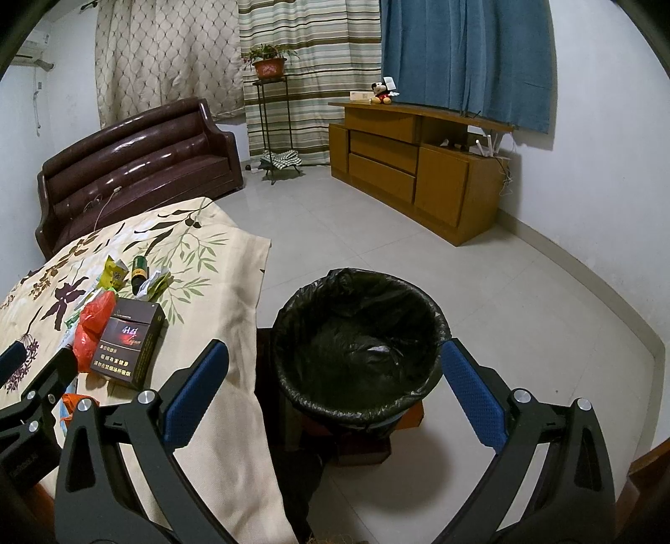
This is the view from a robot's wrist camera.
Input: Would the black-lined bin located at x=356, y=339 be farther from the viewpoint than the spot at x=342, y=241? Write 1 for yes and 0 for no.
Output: 0
